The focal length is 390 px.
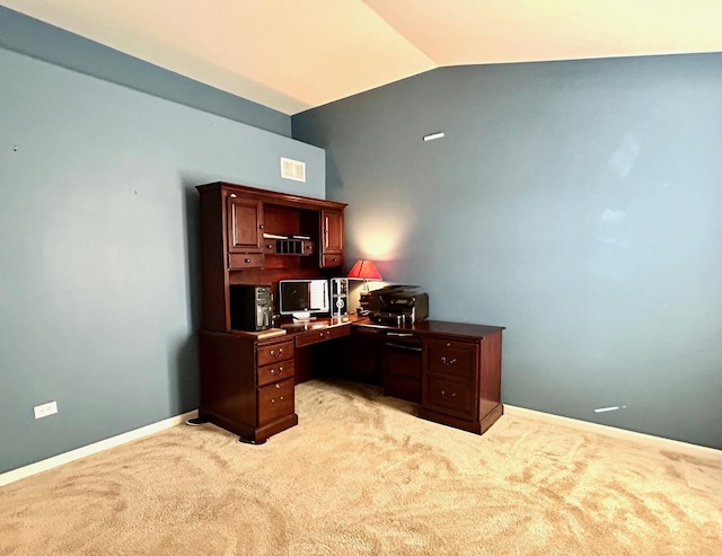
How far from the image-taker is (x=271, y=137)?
407cm

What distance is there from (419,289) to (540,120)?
6.03ft

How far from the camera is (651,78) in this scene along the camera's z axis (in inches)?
110

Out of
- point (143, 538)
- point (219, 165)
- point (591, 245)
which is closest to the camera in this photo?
point (143, 538)

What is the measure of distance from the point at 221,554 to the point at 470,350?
2091 millimetres

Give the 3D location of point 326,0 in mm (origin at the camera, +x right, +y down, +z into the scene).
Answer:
(-232, -1875, 2652)

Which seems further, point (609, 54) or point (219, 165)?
point (219, 165)

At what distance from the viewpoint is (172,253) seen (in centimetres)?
330

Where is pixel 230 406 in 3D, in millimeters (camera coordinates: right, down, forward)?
(-1053, 1039, 3172)

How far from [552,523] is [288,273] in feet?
10.3

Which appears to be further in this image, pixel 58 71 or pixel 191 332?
pixel 191 332

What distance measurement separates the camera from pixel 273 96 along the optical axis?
14.1 ft

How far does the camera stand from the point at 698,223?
2.68m

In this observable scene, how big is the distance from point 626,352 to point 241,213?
320 centimetres

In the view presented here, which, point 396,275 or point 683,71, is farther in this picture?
point 396,275

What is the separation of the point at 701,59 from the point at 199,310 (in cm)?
420

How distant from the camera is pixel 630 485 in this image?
2385 millimetres

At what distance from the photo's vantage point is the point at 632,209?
9.49 ft

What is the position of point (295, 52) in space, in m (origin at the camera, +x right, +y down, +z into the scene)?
(-0.57, -1.94, 3.38)

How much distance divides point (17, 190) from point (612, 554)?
3909 millimetres

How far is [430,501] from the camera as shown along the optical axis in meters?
2.25

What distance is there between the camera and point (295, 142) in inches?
170

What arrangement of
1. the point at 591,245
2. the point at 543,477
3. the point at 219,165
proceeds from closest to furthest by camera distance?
the point at 543,477 → the point at 591,245 → the point at 219,165
